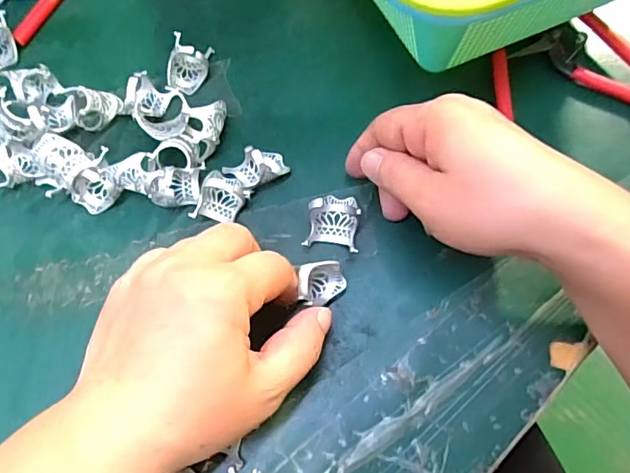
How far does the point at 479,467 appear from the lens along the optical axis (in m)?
0.236

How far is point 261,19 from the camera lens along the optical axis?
33.6cm

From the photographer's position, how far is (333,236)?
271 mm

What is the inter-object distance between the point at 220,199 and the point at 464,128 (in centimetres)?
14.3

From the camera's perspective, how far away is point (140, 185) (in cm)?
27.5

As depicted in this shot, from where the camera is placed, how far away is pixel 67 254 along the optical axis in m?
0.282

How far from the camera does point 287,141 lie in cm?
30.0

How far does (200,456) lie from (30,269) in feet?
0.533

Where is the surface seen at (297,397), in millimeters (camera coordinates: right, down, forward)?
(-9, 82, 252)

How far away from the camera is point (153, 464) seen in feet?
0.578

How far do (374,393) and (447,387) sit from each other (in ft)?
0.120

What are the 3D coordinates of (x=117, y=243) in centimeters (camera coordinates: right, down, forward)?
(-11.4, 0.4, 28.5)

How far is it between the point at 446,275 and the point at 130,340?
0.163 meters

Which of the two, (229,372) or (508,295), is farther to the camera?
(508,295)

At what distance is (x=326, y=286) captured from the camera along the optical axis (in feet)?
0.855

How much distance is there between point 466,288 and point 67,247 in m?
0.226

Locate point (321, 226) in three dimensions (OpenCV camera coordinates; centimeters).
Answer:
(0.4, -0.6, 27.5)

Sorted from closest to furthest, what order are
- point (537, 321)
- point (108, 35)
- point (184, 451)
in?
1. point (184, 451)
2. point (537, 321)
3. point (108, 35)

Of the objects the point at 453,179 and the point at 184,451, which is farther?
the point at 453,179

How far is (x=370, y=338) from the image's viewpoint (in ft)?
0.851

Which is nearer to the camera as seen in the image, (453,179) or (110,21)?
(453,179)

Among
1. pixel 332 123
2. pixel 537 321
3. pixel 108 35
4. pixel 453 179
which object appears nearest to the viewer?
pixel 453 179

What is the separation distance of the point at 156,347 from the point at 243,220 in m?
0.114
